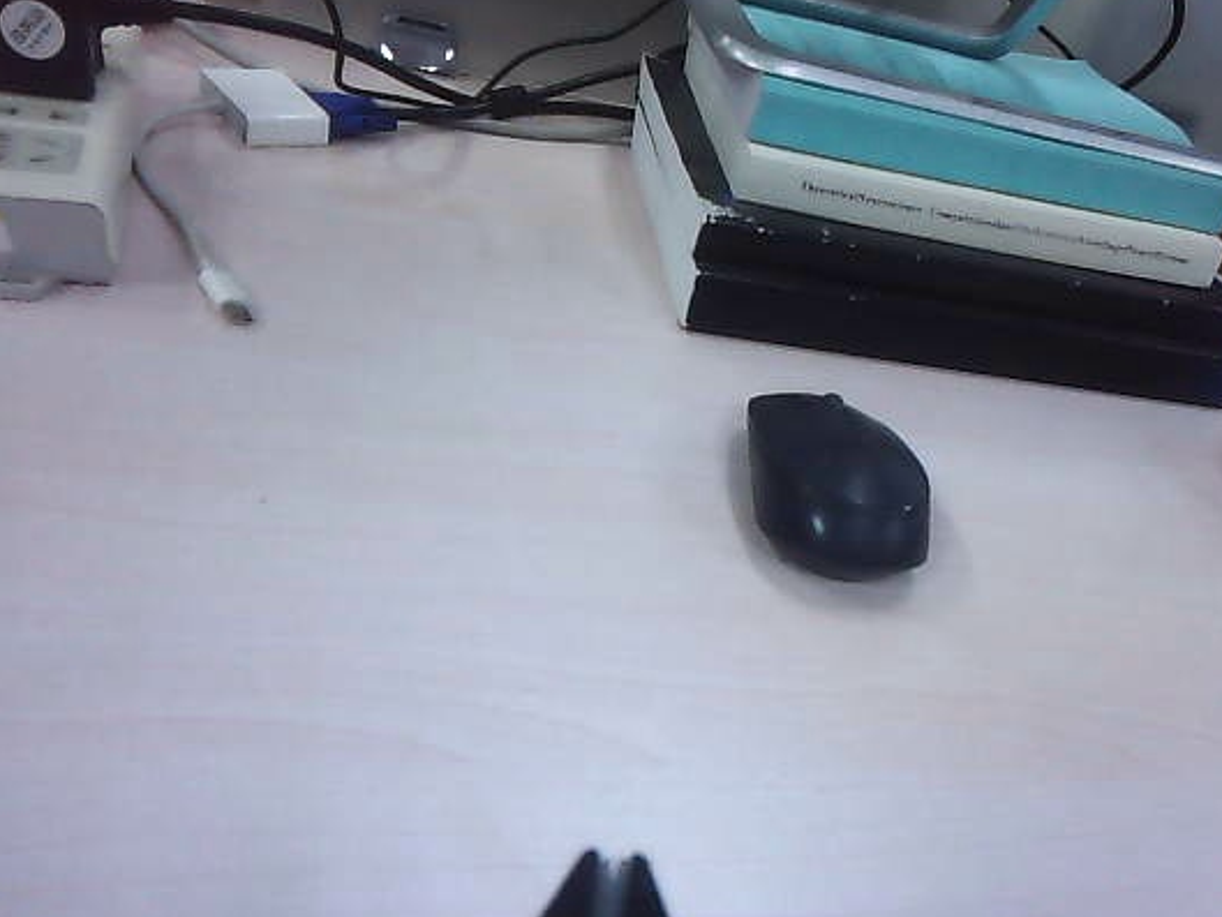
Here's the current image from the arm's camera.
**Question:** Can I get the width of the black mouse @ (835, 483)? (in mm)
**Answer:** ~60 mm

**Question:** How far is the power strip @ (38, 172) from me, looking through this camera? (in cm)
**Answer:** ~35.4 cm

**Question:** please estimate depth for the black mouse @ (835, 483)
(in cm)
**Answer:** ~33.7 cm

